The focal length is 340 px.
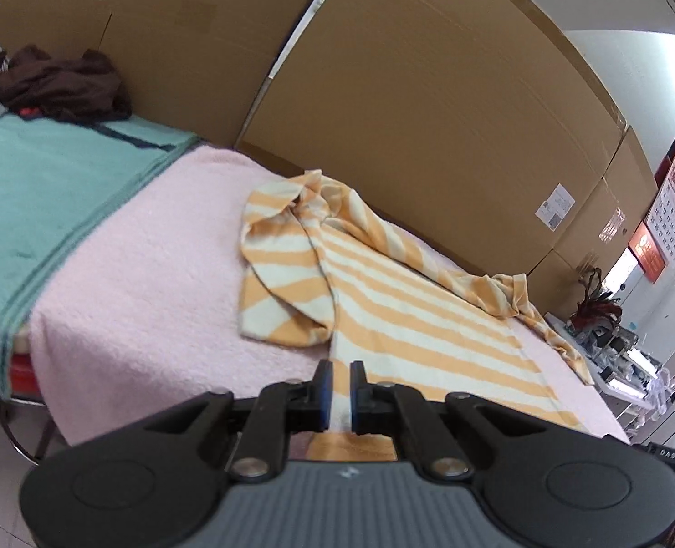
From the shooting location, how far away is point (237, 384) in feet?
0.576

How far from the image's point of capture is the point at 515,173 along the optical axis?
22.39 inches

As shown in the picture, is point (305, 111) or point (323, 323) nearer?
point (323, 323)

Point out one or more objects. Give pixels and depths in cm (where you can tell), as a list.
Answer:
- shirt [415,320]: 33.8 cm
- blanket [150,274]: 20.7 cm
- teal cover [50,192]
- dark garment [63,85]
- cardboard [424,119]: 51.6 cm

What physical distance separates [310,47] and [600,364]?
3.102ft

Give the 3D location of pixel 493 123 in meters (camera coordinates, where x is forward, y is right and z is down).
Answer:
(0.518, 0.274, -0.271)

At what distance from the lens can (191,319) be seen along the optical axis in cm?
19.7

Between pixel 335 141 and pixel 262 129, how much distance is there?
12.3 cm

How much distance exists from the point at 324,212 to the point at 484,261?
1.362 ft

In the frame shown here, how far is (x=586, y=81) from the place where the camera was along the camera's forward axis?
470 mm

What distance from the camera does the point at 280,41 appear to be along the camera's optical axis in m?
0.451

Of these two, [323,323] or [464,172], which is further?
[464,172]

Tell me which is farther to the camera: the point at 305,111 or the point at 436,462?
the point at 305,111

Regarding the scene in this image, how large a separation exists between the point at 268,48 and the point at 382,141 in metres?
0.250

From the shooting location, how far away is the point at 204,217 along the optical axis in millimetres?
306

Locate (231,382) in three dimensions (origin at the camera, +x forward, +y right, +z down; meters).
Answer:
(0.174, -0.059, 0.059)

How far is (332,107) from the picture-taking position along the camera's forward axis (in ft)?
1.649

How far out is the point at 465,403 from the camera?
0.087m
